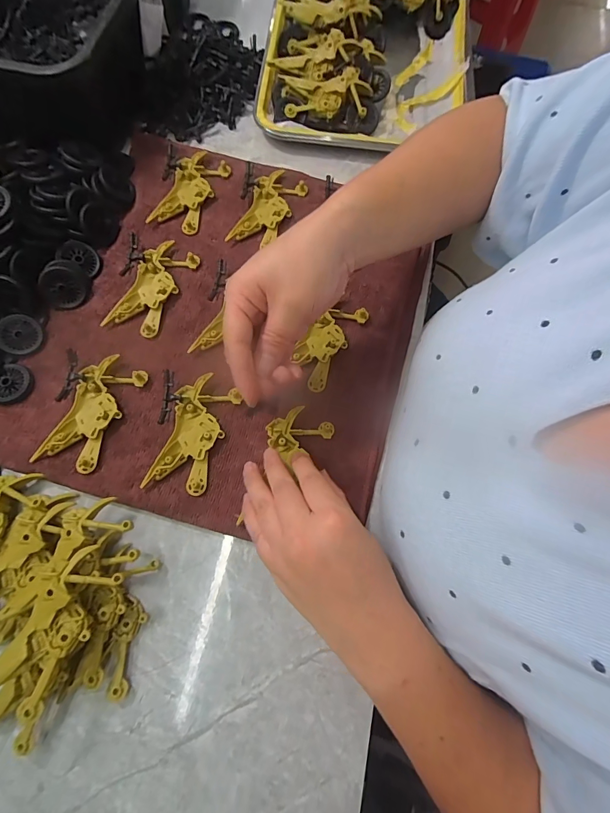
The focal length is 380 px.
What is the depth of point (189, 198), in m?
0.40
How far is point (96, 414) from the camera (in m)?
0.32
